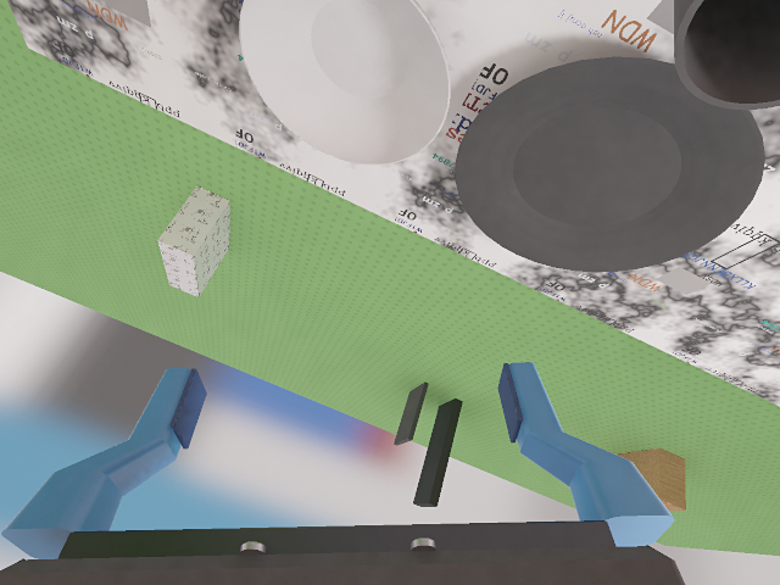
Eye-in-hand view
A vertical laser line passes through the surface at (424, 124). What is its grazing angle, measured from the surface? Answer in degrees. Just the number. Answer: 44
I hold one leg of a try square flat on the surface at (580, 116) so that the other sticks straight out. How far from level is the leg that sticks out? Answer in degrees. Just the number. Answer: 89
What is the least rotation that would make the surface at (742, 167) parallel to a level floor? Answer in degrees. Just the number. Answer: 22
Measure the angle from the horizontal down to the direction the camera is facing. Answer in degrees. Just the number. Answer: 29
